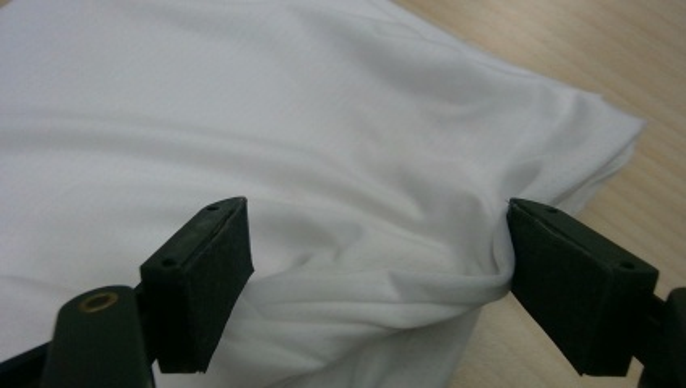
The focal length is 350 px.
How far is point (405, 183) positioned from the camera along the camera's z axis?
0.133 metres

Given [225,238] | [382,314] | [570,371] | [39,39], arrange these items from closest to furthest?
[225,238] < [382,314] < [570,371] < [39,39]

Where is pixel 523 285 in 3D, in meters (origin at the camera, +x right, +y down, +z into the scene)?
(0.044, 0.023, 0.086)

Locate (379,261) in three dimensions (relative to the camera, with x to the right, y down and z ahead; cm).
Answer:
(1.2, 2.2, 11.6)

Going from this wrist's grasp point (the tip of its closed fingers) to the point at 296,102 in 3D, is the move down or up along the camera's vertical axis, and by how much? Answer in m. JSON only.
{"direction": "up", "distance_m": 0.046}

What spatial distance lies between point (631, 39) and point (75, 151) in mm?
261

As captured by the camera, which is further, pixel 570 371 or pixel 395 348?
pixel 570 371

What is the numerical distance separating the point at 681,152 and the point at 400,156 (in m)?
0.134

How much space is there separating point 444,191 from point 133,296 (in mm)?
100

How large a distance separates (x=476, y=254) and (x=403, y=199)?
0.104 feet

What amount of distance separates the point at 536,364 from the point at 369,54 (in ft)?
0.461

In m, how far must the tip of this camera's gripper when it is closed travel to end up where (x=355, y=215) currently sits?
0.014

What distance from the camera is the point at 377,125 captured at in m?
0.147

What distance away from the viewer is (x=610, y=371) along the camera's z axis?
2.64 inches

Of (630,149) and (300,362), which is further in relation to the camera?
(630,149)

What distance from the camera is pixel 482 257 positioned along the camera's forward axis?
0.111 m

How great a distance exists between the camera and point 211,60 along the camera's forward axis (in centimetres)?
15.8

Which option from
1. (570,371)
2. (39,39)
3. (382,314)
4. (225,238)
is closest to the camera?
(225,238)

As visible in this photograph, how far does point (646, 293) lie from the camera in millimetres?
62

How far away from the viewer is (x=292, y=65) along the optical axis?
0.158 meters

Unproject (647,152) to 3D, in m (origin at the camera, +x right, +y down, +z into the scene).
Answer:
(0.139, -0.019, 0.159)

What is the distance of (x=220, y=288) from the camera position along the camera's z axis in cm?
7.6

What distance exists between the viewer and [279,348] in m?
0.096

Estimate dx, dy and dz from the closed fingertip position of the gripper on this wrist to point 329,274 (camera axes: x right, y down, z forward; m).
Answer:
(-0.013, 0.017, -0.007)

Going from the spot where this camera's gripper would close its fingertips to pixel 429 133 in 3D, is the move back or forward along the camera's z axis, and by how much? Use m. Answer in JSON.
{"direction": "forward", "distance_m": 0.035}

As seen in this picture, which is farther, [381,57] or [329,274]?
[381,57]

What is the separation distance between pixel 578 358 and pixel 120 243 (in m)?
0.128
